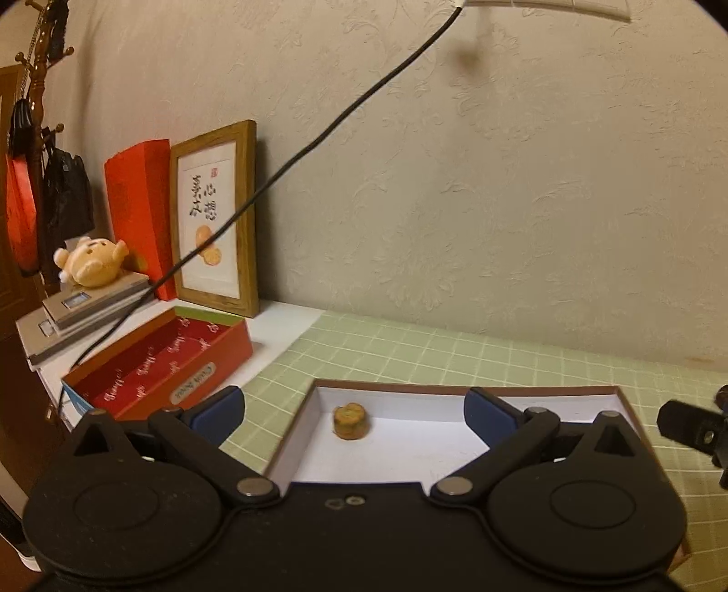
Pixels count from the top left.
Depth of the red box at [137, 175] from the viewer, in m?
0.585 meters

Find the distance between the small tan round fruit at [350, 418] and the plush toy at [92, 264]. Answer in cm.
67.6 centimeters

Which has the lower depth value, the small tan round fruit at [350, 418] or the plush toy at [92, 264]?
the small tan round fruit

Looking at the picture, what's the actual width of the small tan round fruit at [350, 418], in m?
0.035 meters

